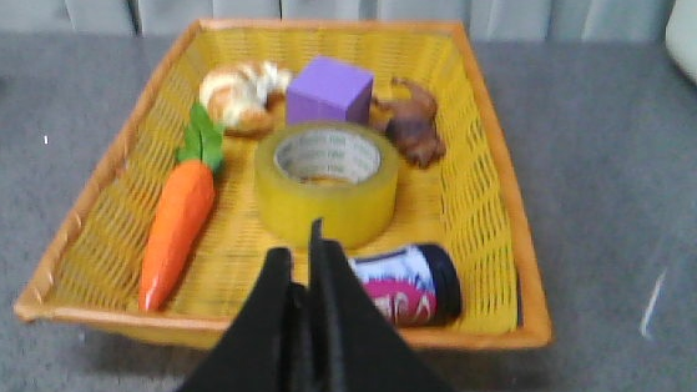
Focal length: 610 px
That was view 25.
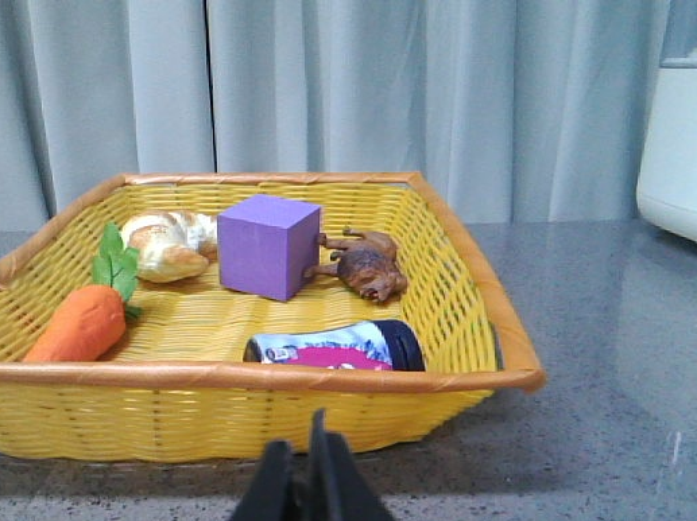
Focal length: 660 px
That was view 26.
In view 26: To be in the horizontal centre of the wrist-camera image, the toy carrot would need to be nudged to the right.
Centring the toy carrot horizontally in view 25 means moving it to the right.
